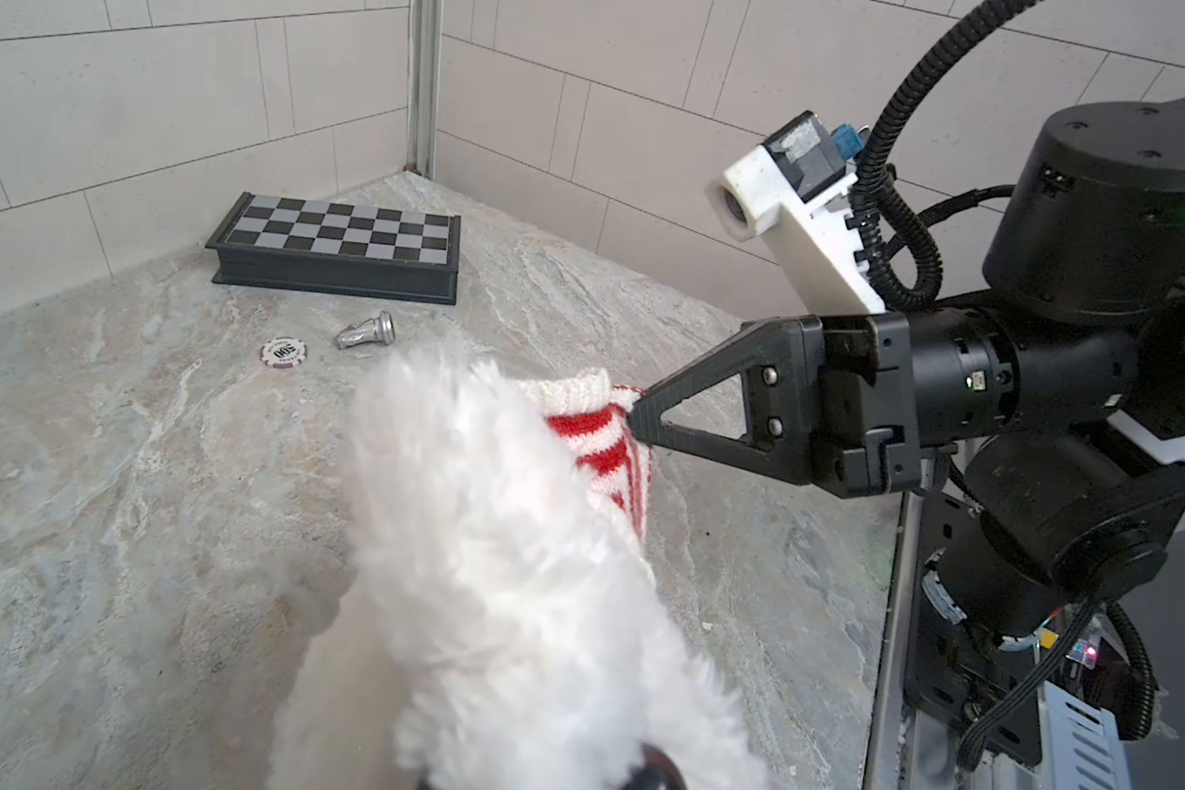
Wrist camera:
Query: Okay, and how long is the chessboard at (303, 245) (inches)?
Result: About 9.6in
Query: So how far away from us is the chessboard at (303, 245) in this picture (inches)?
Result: About 23.6in
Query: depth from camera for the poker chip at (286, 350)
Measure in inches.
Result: About 20.8in
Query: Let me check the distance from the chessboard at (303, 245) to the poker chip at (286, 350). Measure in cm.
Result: About 12.6cm
